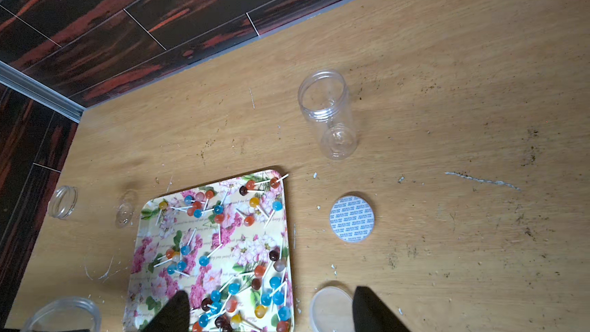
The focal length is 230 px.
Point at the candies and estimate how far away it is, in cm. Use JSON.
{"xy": [234, 288], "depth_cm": 31.5}
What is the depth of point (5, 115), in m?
0.63
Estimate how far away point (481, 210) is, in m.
0.24
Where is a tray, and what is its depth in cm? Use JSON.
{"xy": [244, 252], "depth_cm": 33.7}
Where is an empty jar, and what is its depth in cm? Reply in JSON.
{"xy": [326, 110], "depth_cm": 23.1}
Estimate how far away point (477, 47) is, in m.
0.30
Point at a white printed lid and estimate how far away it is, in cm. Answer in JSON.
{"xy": [351, 218], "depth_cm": 28.3}
